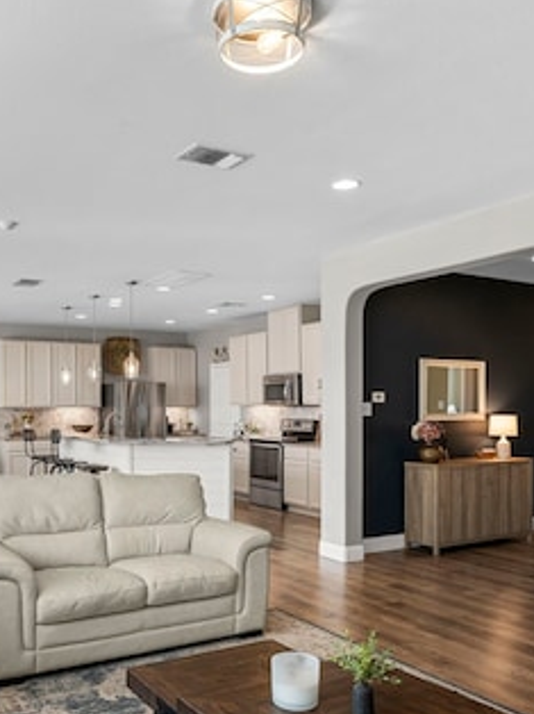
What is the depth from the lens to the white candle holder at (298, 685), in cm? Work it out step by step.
Opposite edges: (295, 651), (295, 713)
Physical size parallel to the image plane ~ 18.3 cm
Size in the image = 713 - 651 = 62 px
Focal length ~ 720 px
Distance = focal length * physical size / size in the image = 720 * 18.3 / 62 = 212.5 cm
